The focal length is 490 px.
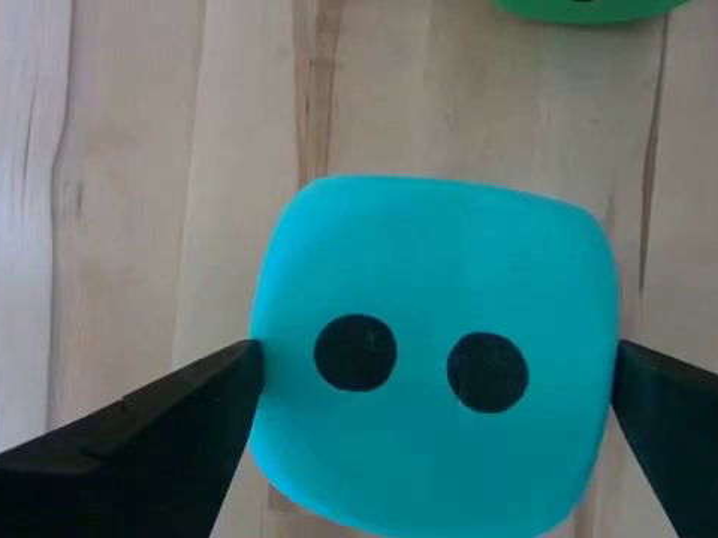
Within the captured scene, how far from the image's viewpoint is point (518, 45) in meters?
0.18

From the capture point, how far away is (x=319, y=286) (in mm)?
111

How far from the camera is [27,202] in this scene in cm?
20.3

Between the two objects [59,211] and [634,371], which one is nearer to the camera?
[634,371]

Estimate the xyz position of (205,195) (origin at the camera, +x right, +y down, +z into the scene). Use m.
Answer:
(-0.059, -0.029, 0.193)

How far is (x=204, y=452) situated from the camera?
8.3cm

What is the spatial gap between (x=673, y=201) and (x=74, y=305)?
234mm

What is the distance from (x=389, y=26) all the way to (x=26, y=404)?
20.8 cm

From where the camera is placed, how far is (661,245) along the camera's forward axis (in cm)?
16.9

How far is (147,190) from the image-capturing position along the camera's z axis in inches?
7.72

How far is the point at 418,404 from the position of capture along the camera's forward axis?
4.16 inches

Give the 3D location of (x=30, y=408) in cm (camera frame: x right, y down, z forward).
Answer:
(-13.2, 5.6, 20.2)

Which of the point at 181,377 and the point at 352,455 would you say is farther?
the point at 352,455

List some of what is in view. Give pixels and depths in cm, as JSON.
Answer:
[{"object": "teal die", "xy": [431, 351], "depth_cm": 10.6}]

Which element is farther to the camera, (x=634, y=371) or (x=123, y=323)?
(x=123, y=323)

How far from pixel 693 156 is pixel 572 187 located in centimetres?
4.5

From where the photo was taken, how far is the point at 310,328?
0.362ft

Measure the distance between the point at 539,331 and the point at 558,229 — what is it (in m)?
0.02
